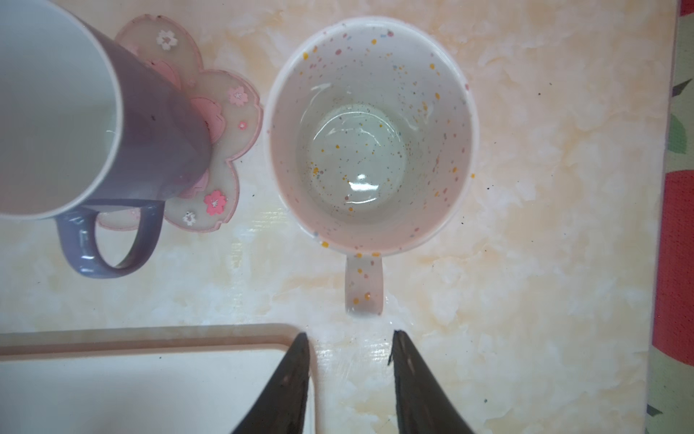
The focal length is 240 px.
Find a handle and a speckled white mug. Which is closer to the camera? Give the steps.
Handle: pixel (362, 268), depth: about 11.4 cm
Speckled white mug: pixel (372, 124), depth: about 19.6 cm
Compare the depths: 11.4 < 19.6
Closer to the camera: handle
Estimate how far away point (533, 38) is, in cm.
20.3
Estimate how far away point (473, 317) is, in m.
0.215
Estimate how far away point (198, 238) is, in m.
0.196
